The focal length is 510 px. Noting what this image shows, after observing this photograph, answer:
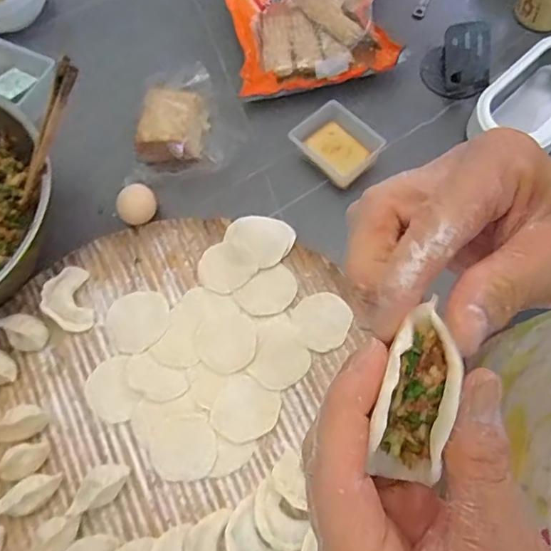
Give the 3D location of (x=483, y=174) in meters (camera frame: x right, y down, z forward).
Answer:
(0.071, -0.034, 0.163)

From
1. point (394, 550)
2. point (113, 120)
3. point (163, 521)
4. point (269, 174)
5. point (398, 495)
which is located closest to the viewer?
point (394, 550)

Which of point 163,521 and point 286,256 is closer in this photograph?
point 163,521

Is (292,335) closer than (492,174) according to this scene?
No

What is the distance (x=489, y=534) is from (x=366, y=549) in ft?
0.117

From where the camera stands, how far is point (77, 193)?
2.230 feet

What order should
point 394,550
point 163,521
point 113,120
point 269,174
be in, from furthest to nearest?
point 113,120, point 269,174, point 163,521, point 394,550

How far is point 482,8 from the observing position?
2.175 ft

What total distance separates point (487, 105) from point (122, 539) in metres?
0.577

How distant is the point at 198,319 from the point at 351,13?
42.4 cm

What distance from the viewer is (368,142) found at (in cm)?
59.3

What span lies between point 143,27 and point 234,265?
16.96 inches

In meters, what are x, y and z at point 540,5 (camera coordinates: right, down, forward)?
(0.353, -0.361, 0.622)

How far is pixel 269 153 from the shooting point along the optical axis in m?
0.620

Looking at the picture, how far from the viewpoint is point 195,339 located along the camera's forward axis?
537 mm

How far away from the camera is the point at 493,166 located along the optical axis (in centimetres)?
16.4

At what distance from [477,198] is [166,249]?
1.500ft

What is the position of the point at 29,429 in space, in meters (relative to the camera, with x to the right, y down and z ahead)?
(-0.216, 0.138, 0.518)

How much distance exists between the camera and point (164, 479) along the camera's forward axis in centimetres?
50.2

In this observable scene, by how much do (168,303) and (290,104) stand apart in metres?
0.279

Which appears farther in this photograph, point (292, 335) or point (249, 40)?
point (249, 40)

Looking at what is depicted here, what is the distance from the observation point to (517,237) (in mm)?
168

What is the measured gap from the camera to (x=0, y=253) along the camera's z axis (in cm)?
57.2
